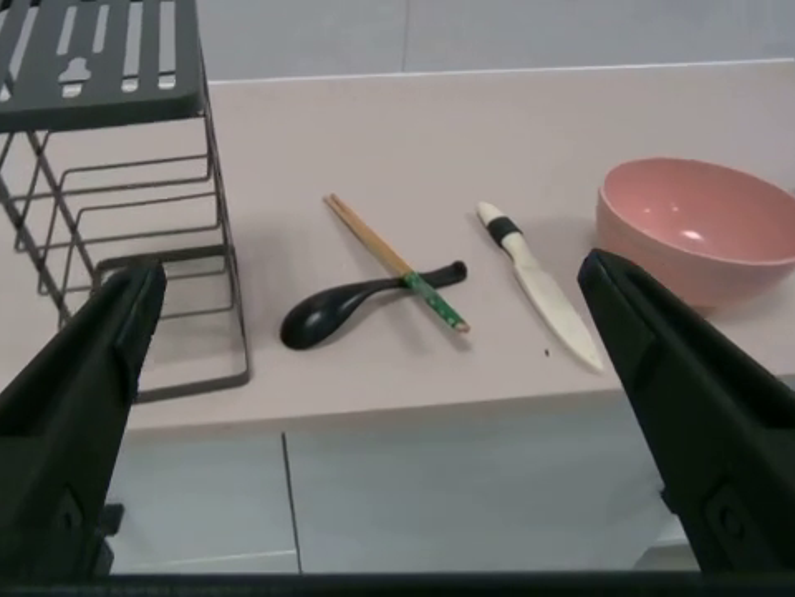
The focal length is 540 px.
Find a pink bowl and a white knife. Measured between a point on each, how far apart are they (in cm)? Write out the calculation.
Pink bowl: pixel (721, 232), depth ~ 43.9 cm
White knife: pixel (550, 304), depth ~ 40.4 cm
Offset in the image plane ~ 16.5 cm
Depth offset = 43.9 - 40.4 = 3.5 cm
Straight-line distance = sqrt(offset in the image plane**2 + depth offset**2) = sqrt(16.5**2 + 3.5**2) = 16.9 cm
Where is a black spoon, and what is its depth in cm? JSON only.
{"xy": [315, 317], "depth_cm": 37.9}
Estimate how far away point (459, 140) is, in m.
0.630
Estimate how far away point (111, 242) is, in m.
0.472
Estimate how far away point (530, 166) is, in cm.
58.3
